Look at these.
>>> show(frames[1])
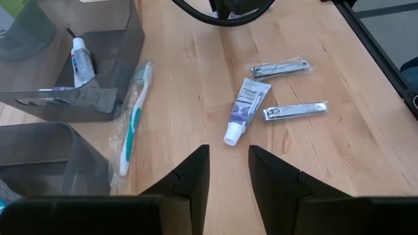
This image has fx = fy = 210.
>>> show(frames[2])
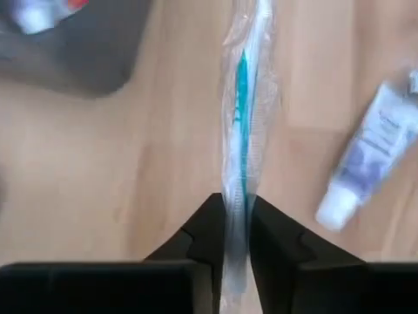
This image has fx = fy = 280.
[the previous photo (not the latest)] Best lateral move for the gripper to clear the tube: right.
